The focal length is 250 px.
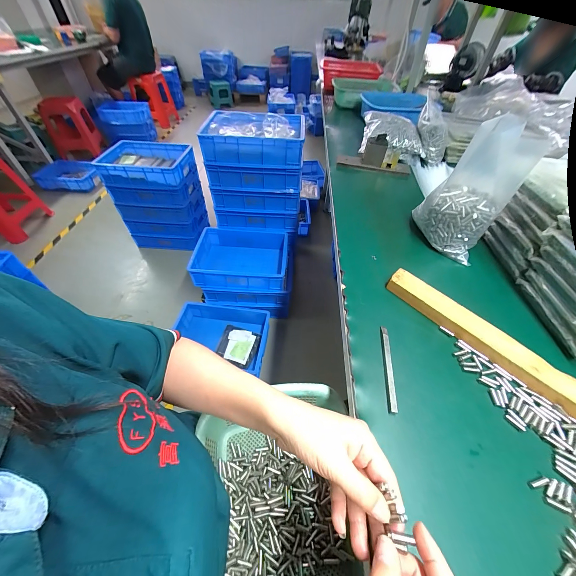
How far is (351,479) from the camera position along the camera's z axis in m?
0.205

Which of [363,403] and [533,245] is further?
[533,245]

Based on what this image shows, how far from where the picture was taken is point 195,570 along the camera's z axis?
6.81 inches

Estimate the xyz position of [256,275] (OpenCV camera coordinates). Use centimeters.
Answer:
(-12.9, -5.1, 104.4)

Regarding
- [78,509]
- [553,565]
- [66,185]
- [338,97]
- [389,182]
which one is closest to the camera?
[78,509]

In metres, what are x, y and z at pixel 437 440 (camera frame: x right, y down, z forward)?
(0.171, 0.175, 0.290)

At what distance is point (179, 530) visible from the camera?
0.589 ft

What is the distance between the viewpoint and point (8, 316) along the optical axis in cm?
15.8

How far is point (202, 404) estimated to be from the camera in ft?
0.978

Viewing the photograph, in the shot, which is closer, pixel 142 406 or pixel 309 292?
pixel 142 406

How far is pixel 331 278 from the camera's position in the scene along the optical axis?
4.404 feet

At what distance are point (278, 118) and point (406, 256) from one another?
807 mm

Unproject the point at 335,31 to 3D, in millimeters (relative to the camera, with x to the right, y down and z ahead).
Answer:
(348, -1866, 1850)

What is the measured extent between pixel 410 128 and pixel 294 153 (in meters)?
0.408

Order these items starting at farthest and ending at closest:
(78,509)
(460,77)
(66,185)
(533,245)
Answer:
(66,185)
(460,77)
(533,245)
(78,509)

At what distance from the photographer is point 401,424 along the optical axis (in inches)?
11.74

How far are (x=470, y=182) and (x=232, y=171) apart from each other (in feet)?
2.778

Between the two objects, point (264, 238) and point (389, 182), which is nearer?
point (389, 182)

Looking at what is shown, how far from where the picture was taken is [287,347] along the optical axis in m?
1.189

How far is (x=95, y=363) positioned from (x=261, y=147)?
0.959 m

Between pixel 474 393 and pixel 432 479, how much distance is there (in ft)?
0.413

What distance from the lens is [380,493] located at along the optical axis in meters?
0.205

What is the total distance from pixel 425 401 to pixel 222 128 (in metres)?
1.185
